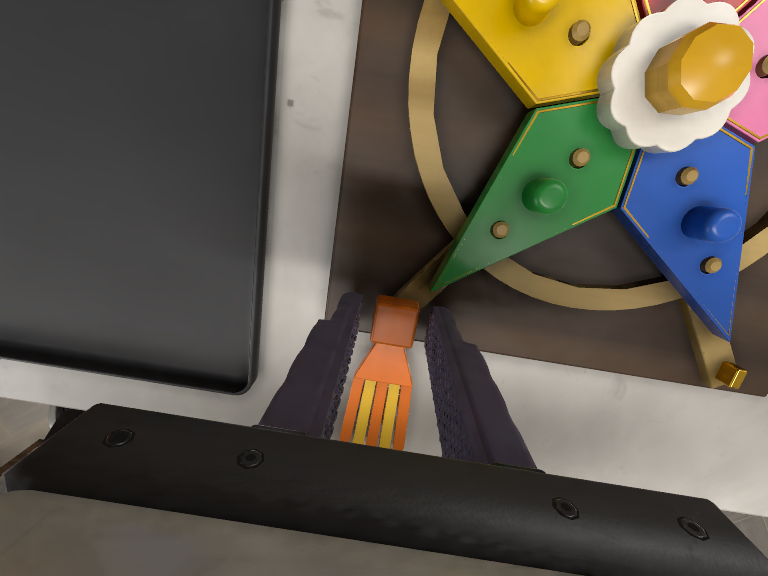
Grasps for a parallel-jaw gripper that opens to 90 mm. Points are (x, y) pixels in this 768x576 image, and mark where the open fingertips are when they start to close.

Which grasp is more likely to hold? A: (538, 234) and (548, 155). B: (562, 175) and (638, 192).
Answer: A

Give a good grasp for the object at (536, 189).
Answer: [[530, 235], [550, 154]]

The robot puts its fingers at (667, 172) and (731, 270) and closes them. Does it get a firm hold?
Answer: Yes

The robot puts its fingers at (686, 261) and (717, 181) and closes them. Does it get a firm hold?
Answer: Yes

